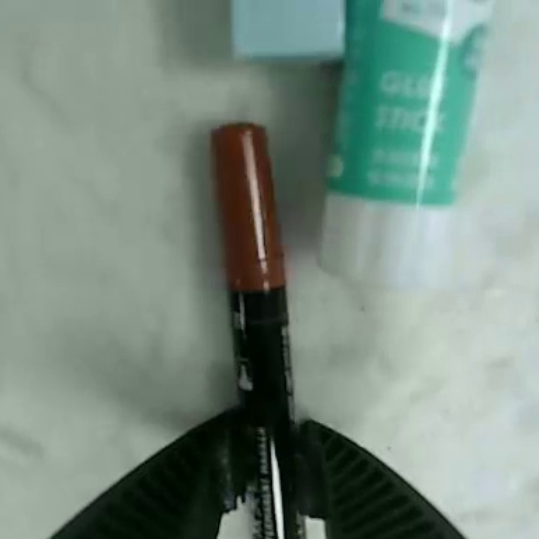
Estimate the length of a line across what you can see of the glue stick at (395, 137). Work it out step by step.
True span ≈ 2.1 cm
Edge pixels: (336, 130), (463, 146)
Span in the image = √((463 − 336)² + (146 − 130)²) = 128 px
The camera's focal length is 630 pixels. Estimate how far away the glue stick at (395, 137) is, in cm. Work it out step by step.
Depth = focal length × true span / span in the image = 630 × 2.1 / 128 = 10.3 cm
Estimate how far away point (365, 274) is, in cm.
10.8
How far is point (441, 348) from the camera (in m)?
0.129
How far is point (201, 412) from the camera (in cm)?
13.9
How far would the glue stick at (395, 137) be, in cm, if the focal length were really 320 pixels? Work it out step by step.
Depth = focal length × true span / span in the image = 320 × 2.1 / 128 = 5.2 cm
